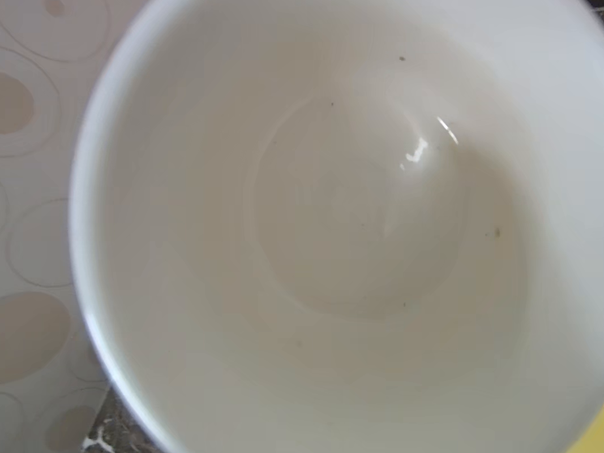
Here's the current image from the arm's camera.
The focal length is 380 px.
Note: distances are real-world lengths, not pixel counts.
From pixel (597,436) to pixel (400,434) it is 28.7 centimetres.
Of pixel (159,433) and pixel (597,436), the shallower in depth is pixel (159,433).
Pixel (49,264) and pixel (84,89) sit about 20.1 centimetres from each other.
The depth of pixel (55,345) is 56.6 centimetres.
